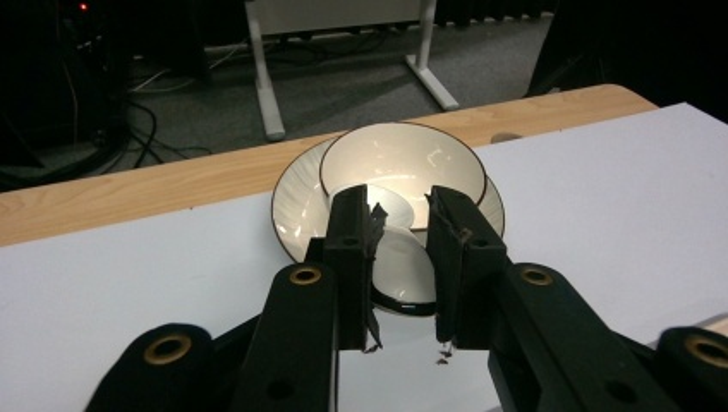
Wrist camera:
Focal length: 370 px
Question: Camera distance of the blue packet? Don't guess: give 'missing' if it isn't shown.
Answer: missing

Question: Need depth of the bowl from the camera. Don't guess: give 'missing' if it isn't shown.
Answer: 12.0 inches

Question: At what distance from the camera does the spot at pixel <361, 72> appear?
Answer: 73.1 inches

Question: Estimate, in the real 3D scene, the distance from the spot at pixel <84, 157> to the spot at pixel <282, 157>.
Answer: 51.7 inches

